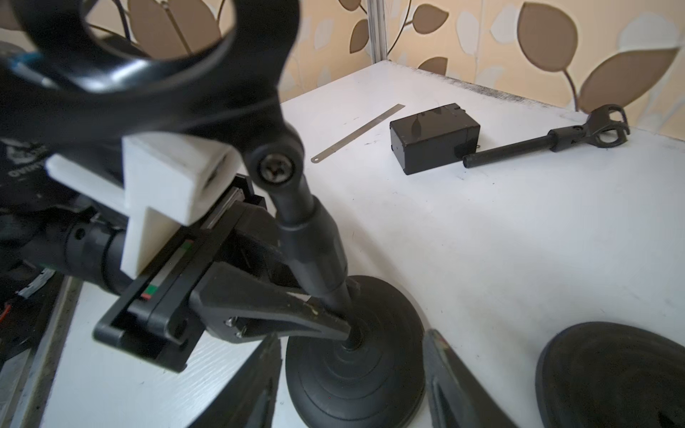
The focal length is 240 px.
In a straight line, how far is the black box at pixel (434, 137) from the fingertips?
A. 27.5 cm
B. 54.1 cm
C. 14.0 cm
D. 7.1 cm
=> A
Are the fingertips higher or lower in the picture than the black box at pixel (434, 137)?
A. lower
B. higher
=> A
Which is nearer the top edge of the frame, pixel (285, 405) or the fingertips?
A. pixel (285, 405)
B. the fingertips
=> B
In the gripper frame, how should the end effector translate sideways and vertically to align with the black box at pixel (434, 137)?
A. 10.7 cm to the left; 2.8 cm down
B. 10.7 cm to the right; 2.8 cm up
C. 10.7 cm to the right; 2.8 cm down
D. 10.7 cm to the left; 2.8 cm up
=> B
